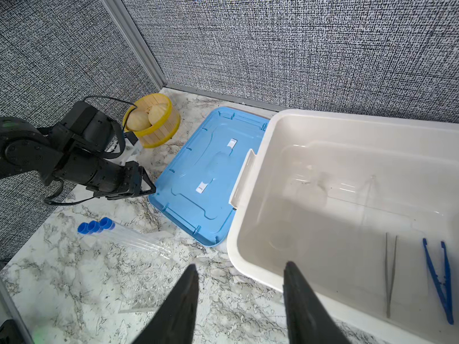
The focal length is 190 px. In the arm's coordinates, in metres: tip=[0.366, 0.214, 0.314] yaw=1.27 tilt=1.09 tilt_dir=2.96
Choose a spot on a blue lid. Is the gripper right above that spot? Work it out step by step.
Blue lid: at (194, 185)
Where the gripper would land: (274, 299)
Gap right in the image ≈ -0.173 m
Gap up in the image ≈ 0.229 m
Image right, in the arm's axes = (cos(yaw), sin(yaw)) = (cos(1.27), sin(1.27)) = (0.296, 0.955)
Image up, in the arm's axes = (-sin(yaw), cos(yaw)) = (-0.955, 0.296)
Move = gap right * image right + gap up * image up = -0.173 * (0.296, 0.955) + 0.229 * (-0.955, 0.296) = (-0.270, -0.097) m
Target = tip + move = (0.366, 0.214) + (-0.270, -0.097) = (0.096, 0.117) m
Length of the move = sqrt((-0.270)^2 + (-0.097)^2) = 0.287 m
Lined up (within 0.02 m)? 0.287 >= 0.02, so no
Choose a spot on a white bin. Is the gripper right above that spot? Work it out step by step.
White bin: at (345, 178)
Where the gripper would land: (274, 299)
Gap right in the image ≈ 0.161 m
Gap up in the image ≈ 0.181 m
Image right, in the arm's axes = (cos(yaw), sin(yaw)) = (cos(1.27), sin(1.27)) = (0.296, 0.955)
Image up, in the arm's axes = (-sin(yaw), cos(yaw)) = (-0.955, 0.296)
Move = gap right * image right + gap up * image up = 0.161 * (0.296, 0.955) + 0.181 * (-0.955, 0.296) = (-0.125, 0.207) m
Target = tip + move = (0.366, 0.214) + (-0.125, 0.207) = (0.241, 0.421) m
Length of the move = sqrt((-0.125)^2 + 0.207^2) = 0.242 m
Lined up (within 0.02 m)? 0.242 >= 0.02, so no
